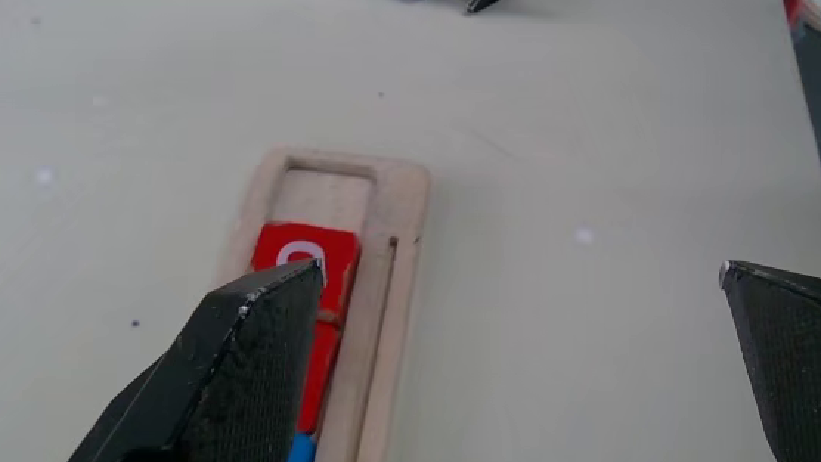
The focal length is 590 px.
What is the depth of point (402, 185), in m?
0.205
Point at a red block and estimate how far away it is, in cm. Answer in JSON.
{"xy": [325, 332], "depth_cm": 17.0}
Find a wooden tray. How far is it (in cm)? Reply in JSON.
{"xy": [371, 198], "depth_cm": 20.2}
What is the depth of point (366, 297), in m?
0.183
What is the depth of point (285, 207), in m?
0.198
